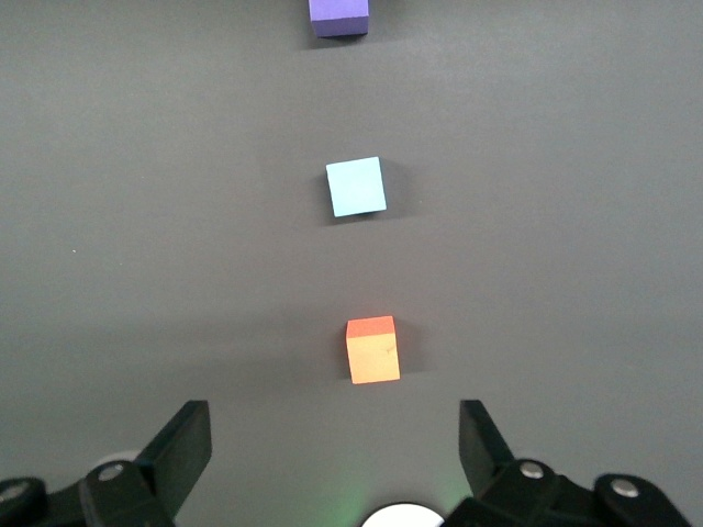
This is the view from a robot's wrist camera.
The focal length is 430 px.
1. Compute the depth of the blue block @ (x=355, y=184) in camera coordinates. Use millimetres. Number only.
471
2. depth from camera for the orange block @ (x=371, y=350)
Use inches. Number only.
20.5
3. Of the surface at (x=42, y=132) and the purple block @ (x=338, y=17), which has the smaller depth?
purple block @ (x=338, y=17)
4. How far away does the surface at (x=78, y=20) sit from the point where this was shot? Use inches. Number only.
19.7
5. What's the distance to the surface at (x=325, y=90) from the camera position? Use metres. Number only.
0.510
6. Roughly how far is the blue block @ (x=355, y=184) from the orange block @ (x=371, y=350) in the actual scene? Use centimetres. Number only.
20.1
